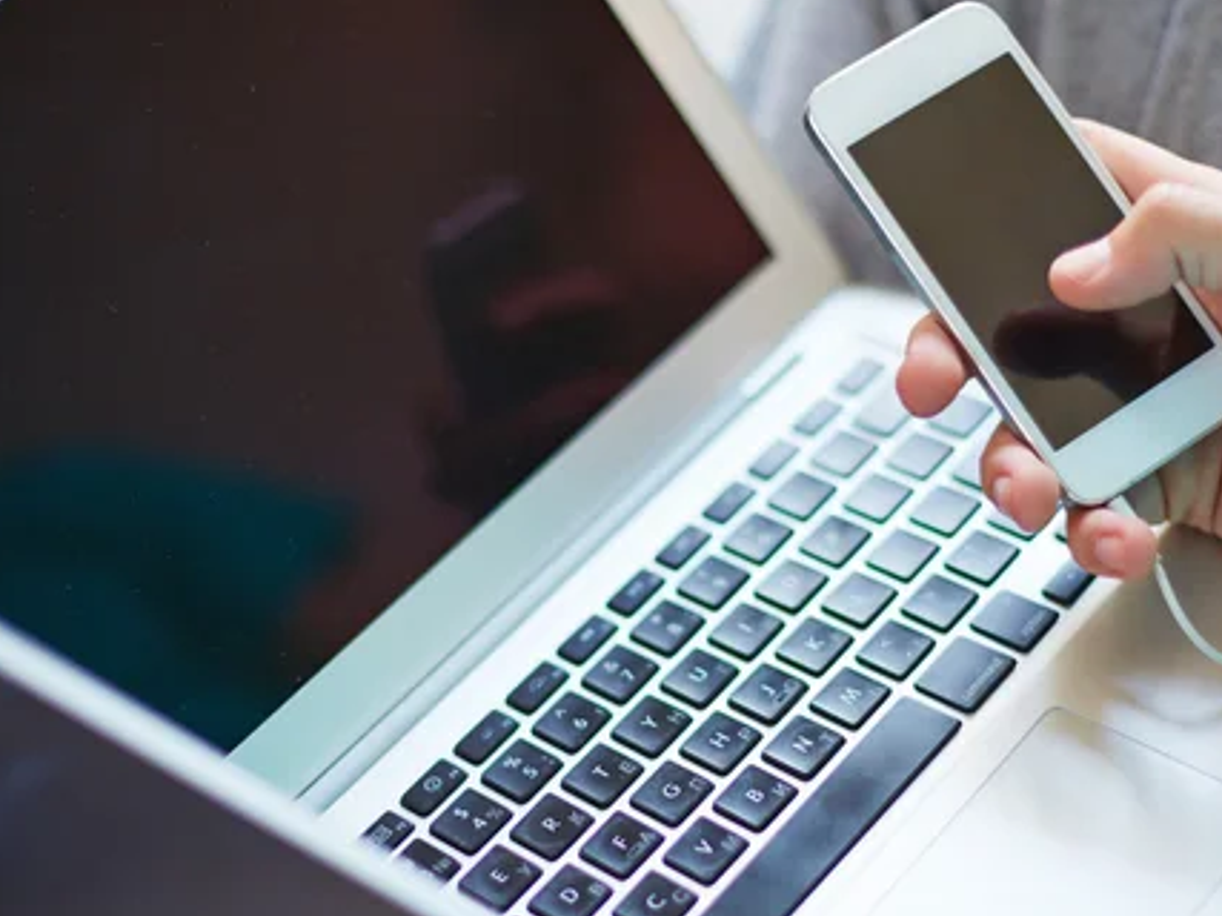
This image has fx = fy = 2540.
What's the span of the smartphone located at (1003, 239) along its longest direction?
=> About 4.9 inches
i need the depth for the laptop keyboard
=> About 24.9 inches
Length of the straight line joining the smartphone located at (1003, 239) and the keyboard key located at (817, 840)?
=> About 6.2 inches
